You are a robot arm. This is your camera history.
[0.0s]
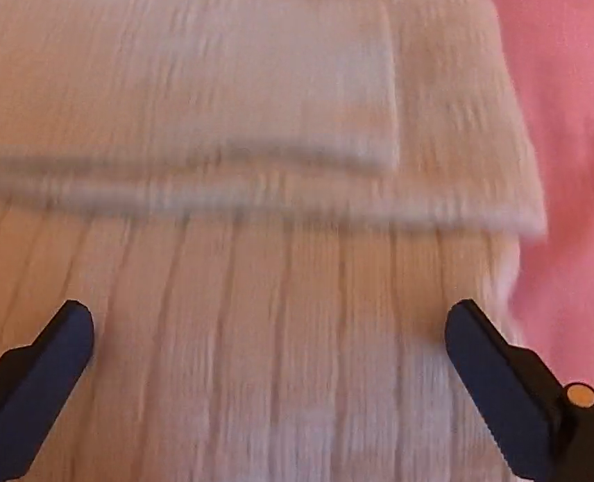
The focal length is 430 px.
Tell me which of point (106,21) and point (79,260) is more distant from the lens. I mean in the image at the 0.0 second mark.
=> Point (106,21) is deeper.
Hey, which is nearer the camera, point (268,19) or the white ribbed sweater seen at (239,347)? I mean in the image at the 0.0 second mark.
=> The white ribbed sweater seen at (239,347) is in front.
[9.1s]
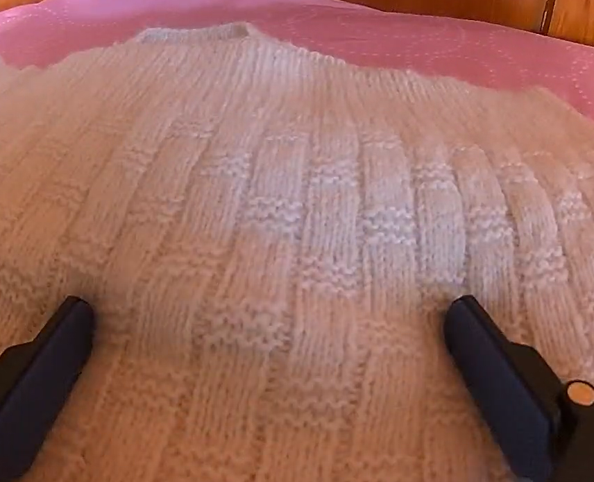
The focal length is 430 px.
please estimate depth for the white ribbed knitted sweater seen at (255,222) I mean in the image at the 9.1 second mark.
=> That's 14.1 cm.
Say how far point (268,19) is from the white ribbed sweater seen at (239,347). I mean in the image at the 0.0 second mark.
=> 12.6 cm or so.
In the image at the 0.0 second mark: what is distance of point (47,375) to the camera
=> Somewhere near 8.3 cm.
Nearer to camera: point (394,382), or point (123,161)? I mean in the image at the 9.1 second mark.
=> Point (394,382) is in front.
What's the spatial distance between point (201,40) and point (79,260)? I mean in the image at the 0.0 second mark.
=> They're about 9.5 cm apart.
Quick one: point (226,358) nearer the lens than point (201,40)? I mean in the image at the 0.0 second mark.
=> yep
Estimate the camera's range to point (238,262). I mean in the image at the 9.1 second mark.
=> I'd say 13.0 cm.
